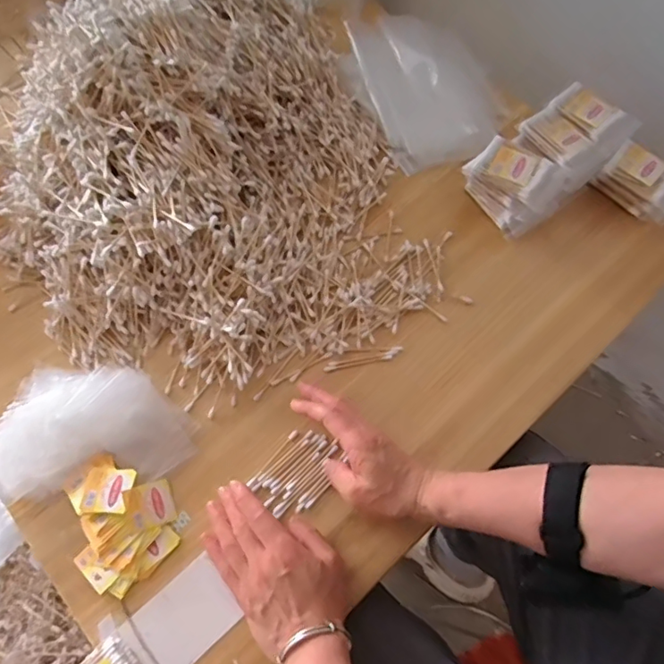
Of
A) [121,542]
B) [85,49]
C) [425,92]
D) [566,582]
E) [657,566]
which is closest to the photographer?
[657,566]

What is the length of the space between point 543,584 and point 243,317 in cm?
33.0

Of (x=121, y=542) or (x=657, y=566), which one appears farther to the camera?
(x=121, y=542)

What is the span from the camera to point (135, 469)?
468mm

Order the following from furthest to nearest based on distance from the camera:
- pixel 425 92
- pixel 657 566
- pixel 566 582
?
pixel 425 92
pixel 566 582
pixel 657 566

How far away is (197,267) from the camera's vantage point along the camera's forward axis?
51.7 cm

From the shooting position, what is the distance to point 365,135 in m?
0.626

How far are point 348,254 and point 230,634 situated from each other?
15.00 inches

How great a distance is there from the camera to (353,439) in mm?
429

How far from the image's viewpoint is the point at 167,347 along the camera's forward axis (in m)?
0.533

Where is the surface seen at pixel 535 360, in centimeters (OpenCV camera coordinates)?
(20.8, 3.0, 55.0)

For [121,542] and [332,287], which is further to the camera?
[332,287]

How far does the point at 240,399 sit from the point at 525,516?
0.889 feet

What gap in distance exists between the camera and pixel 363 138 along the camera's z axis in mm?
625

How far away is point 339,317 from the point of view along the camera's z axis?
54.5cm

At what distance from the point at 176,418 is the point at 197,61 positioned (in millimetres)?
365

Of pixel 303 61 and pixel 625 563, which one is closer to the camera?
pixel 625 563

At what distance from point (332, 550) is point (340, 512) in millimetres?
38

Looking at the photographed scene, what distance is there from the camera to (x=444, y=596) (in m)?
0.852

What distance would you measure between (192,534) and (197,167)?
0.354 meters

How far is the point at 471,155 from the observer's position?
602mm

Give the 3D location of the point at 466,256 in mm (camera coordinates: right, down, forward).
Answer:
(148, -83, 593)

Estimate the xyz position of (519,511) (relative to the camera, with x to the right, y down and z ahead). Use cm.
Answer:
(13.3, 12.8, 37.8)
